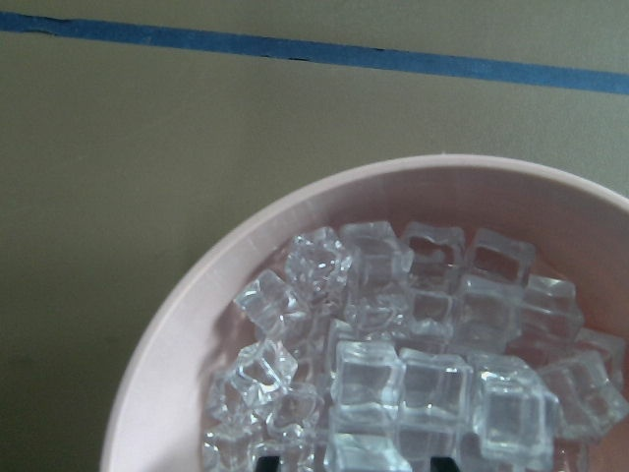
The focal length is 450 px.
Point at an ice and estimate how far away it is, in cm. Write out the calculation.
Pixel: (498, 258)
Edge pixels: (468, 247), (530, 268)
Size in the image = √((530 - 468)² + (268 - 247)²) = 65 px
Physical size ≈ 2.4 cm
Distance from the camera = focal length · physical size / size in the image = 450 · 2.4 / 65 = 16.6 cm
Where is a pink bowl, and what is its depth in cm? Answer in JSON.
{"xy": [575, 220], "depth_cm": 14.6}
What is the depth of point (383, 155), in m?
0.225
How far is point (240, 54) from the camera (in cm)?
22.8
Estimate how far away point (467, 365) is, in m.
0.168
